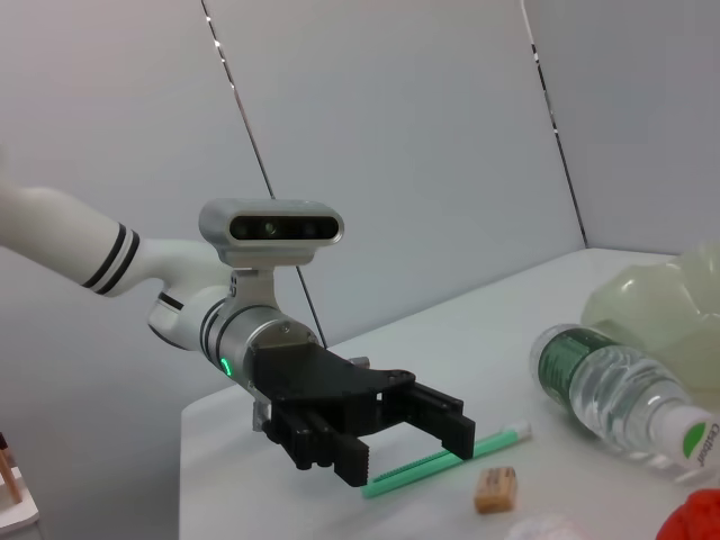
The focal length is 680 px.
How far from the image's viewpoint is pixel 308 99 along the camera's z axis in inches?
33.80

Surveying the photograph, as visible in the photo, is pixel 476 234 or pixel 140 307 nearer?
pixel 140 307

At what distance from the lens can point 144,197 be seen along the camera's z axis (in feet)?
2.700

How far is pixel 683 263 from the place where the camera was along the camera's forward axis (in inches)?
23.58

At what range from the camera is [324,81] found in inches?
33.88

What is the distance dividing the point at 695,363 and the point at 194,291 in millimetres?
387

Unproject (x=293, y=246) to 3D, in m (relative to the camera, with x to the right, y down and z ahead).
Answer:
(-0.052, -0.017, 0.474)

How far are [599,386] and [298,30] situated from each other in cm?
60.2

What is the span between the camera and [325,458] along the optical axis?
372mm

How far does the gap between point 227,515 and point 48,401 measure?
0.406 metres

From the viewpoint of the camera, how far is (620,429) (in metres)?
0.414

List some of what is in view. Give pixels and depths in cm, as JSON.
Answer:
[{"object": "bottle", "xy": [619, 388], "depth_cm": 41.4}, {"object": "tan eraser", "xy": [495, 489], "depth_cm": 41.8}]

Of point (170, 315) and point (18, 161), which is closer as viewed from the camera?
point (170, 315)

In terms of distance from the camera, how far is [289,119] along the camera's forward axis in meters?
0.856

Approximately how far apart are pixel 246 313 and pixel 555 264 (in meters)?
0.569

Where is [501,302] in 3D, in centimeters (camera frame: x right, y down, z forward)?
(16.8, 3.8, 85.5)

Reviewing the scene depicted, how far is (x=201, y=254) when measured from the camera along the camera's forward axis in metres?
0.585

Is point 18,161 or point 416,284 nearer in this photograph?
point 18,161
